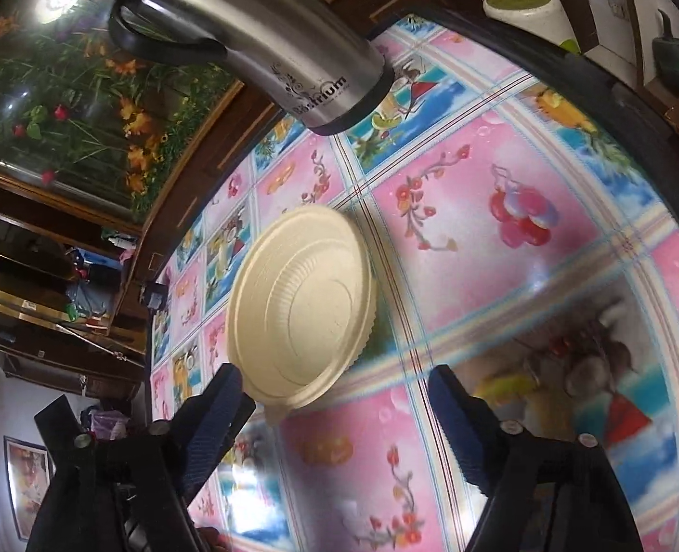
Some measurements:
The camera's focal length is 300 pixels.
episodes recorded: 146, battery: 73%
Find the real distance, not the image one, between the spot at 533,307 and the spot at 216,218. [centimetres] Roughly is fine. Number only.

45

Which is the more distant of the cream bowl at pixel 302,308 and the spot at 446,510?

cream bowl at pixel 302,308

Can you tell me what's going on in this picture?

A robot gripper's dark fingers reach over a table with a colorful patterned cover, where an empty cream bowl sits near a shiny metal flask.

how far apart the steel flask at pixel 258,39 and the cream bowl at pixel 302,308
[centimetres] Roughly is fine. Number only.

24

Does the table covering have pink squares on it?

Yes, it has pink squares.

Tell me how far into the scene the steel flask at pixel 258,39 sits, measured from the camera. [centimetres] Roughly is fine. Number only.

19

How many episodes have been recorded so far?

146 episodes

